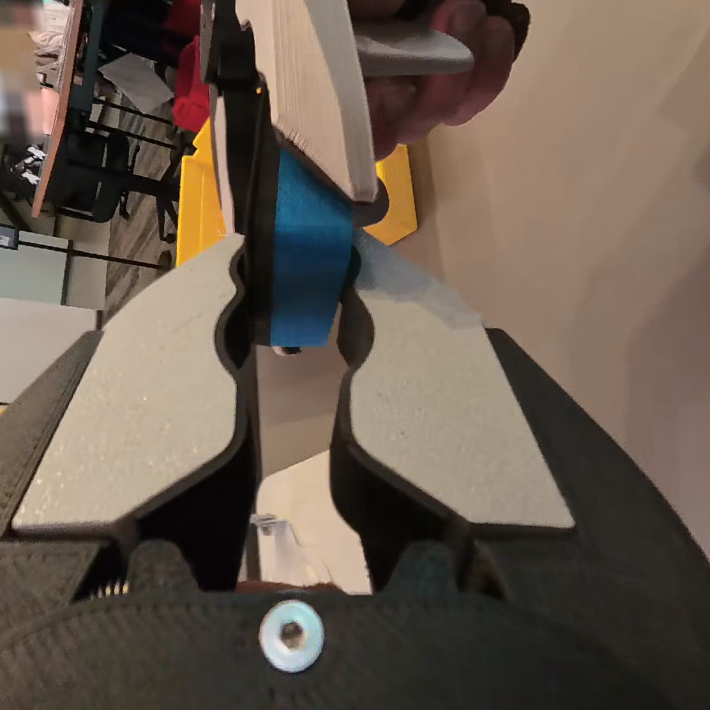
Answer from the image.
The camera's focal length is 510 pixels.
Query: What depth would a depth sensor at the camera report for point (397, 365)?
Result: 9 centimetres
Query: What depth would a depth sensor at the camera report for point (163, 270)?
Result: 324 centimetres
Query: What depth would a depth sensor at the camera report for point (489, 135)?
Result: 35 centimetres
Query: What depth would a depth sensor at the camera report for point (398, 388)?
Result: 8 centimetres
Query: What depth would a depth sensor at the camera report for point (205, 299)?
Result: 10 centimetres
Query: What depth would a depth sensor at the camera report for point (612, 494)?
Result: 7 centimetres
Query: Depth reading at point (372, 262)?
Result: 11 centimetres
